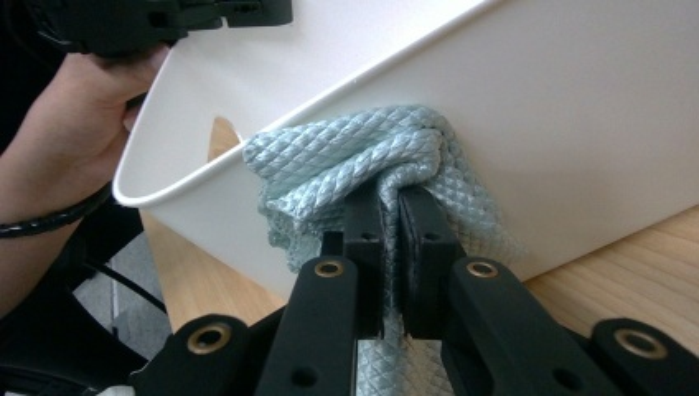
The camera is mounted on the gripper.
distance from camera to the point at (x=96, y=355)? about 0.440 m
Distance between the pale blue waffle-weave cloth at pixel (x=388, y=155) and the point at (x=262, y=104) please about 0.195 m
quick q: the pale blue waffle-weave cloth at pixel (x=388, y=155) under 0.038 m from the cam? no
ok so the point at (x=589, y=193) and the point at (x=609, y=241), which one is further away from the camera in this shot the point at (x=609, y=241)
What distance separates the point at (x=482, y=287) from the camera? about 0.065 m
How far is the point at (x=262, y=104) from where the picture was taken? about 0.263 m
